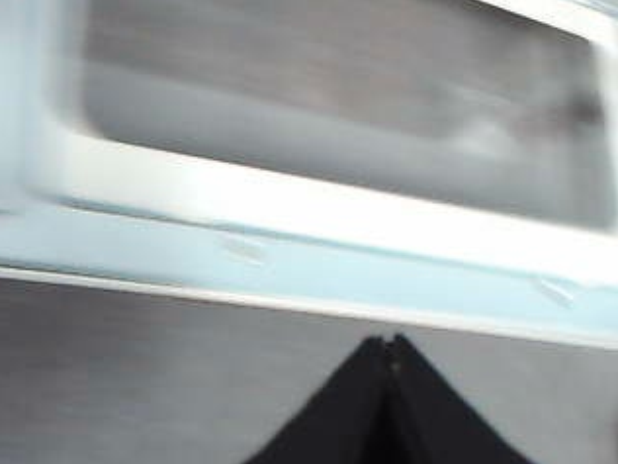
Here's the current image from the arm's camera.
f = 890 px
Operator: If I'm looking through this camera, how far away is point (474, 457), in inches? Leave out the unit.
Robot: 3.6
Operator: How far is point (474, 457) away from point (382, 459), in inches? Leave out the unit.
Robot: 0.9
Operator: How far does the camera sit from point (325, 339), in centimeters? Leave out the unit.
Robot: 31.8
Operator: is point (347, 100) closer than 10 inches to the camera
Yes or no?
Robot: No.
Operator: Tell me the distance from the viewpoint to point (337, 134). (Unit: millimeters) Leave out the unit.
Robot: 340
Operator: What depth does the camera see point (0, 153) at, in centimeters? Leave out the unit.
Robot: 23.0
